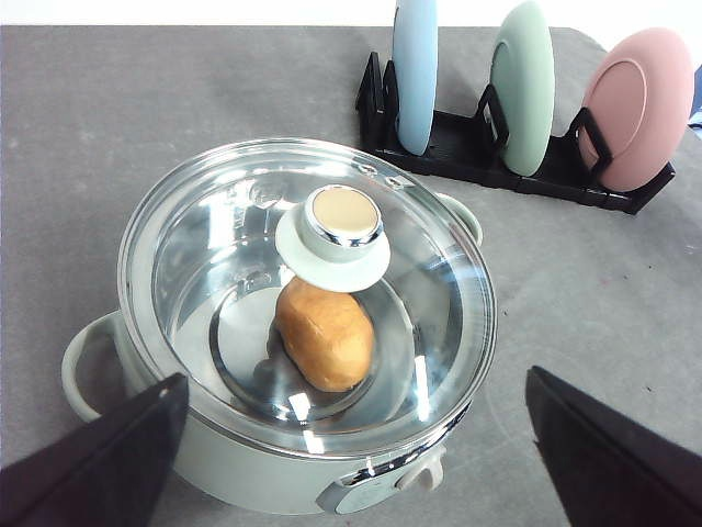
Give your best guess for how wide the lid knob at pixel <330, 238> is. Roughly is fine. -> about 60 mm
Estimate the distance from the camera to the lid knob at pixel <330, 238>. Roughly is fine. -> about 274 mm
